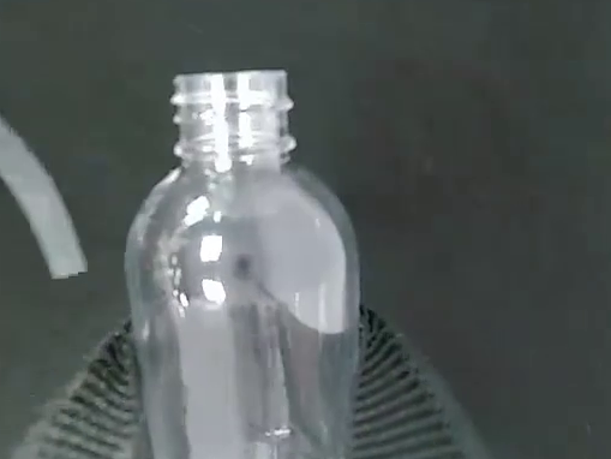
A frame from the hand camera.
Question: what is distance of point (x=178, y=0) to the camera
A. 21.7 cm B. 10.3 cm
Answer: A.

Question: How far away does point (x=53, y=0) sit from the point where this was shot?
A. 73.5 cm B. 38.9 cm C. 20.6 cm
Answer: C.

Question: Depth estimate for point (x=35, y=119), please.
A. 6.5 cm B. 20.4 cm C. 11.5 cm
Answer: B.

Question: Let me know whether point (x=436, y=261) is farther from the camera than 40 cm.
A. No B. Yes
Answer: A.

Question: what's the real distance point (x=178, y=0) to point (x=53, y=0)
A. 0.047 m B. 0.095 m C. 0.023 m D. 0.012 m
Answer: A.

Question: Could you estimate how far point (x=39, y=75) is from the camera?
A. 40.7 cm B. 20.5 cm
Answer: B.

